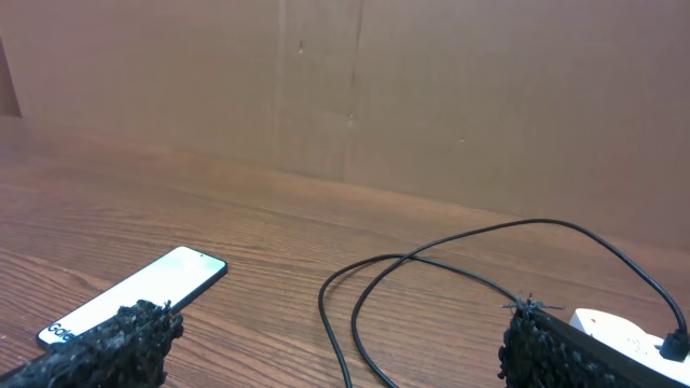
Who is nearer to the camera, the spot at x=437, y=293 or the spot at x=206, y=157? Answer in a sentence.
The spot at x=437, y=293 sits closer.
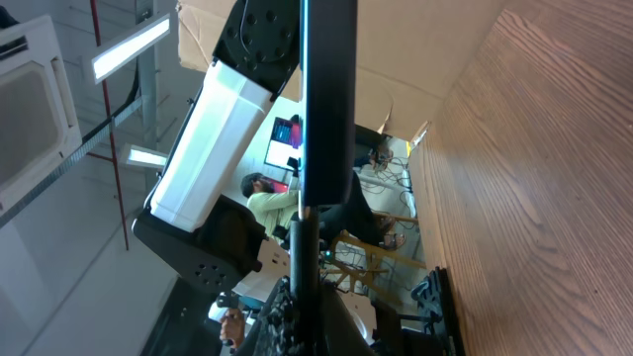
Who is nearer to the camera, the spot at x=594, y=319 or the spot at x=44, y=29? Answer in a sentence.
The spot at x=594, y=319 sits closer.
